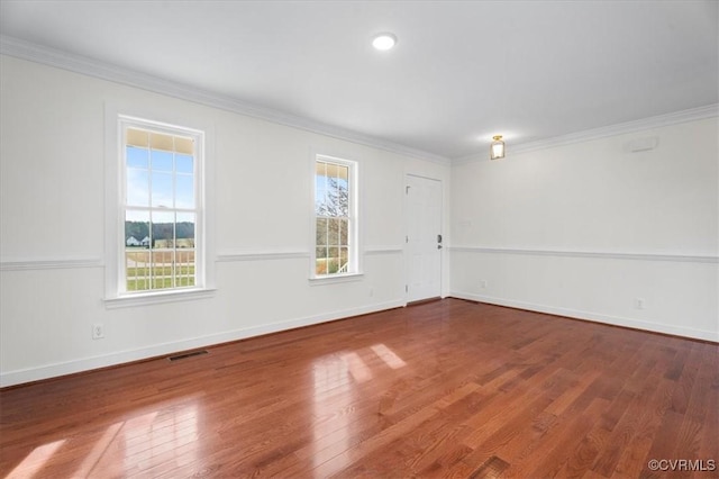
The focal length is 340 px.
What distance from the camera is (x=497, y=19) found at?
2326 millimetres

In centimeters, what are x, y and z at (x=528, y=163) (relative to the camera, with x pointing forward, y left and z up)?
(543, -266, 119)

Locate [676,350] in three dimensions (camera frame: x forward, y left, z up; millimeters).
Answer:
(3615, -3326, -1160)

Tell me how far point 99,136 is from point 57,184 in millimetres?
525

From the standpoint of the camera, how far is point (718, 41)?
256 cm

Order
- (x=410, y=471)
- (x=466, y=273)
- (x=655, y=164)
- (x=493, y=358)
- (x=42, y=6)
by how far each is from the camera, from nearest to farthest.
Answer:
(x=410, y=471) < (x=42, y=6) < (x=493, y=358) < (x=655, y=164) < (x=466, y=273)

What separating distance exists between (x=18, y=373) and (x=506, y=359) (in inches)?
162

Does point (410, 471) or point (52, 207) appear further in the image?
point (52, 207)

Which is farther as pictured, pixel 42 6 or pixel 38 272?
pixel 38 272

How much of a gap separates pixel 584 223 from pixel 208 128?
4.98 metres

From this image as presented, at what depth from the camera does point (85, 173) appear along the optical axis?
2943 mm

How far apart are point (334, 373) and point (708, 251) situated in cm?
440

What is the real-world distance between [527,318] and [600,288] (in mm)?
1021

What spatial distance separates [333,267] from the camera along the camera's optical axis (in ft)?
16.0

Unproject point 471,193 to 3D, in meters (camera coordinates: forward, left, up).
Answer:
(6.20, -2.01, 0.82)

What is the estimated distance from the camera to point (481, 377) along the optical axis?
115 inches

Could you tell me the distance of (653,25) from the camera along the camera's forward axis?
238cm

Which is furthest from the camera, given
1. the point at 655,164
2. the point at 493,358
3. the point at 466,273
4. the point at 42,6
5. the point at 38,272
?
the point at 466,273

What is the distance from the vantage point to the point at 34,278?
2.74 meters

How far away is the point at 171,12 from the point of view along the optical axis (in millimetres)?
2283

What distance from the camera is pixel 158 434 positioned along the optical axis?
207cm

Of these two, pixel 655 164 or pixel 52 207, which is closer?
pixel 52 207

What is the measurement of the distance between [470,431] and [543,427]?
0.48 metres
